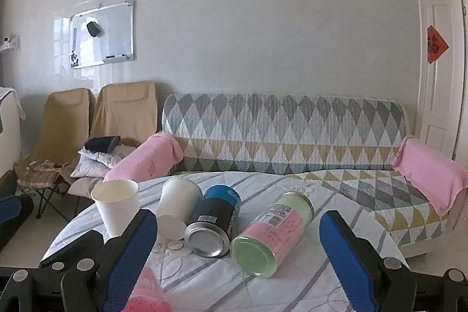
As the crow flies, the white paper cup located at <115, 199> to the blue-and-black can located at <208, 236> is 14.6 cm.
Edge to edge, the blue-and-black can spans 5.7 cm.
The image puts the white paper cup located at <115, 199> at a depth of 33.0 cm.
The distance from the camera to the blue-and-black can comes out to 31.6 cm.
